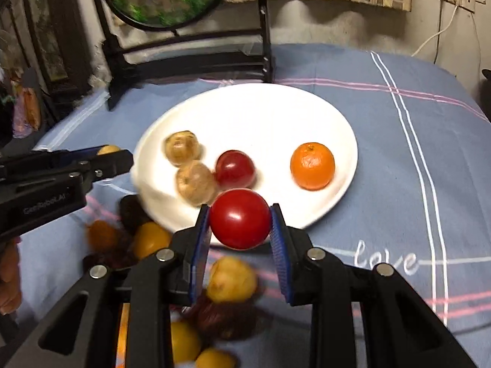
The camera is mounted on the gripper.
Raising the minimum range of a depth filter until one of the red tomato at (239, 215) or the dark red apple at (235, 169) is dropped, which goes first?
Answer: The red tomato
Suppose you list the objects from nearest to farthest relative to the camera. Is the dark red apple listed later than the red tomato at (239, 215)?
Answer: Yes
